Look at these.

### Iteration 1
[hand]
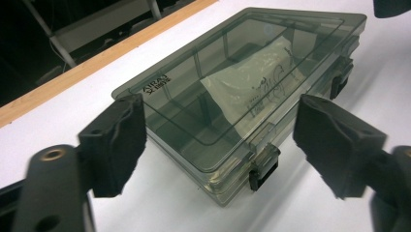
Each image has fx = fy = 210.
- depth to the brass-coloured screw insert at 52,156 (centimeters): 6.9

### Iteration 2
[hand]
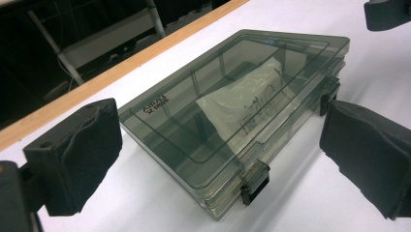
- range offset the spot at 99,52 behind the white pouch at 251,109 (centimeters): 136.4
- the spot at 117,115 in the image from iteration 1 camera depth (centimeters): 8.4
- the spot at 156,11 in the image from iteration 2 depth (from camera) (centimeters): 168.4
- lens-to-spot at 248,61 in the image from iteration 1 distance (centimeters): 18.8
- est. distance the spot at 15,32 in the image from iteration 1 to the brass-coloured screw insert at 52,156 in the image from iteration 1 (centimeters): 190.2
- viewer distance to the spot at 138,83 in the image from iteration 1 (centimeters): 20.0
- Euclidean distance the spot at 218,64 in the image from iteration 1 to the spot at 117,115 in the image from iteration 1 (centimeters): 20.2
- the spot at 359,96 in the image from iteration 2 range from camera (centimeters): 22.0
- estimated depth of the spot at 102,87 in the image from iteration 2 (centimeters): 38.1
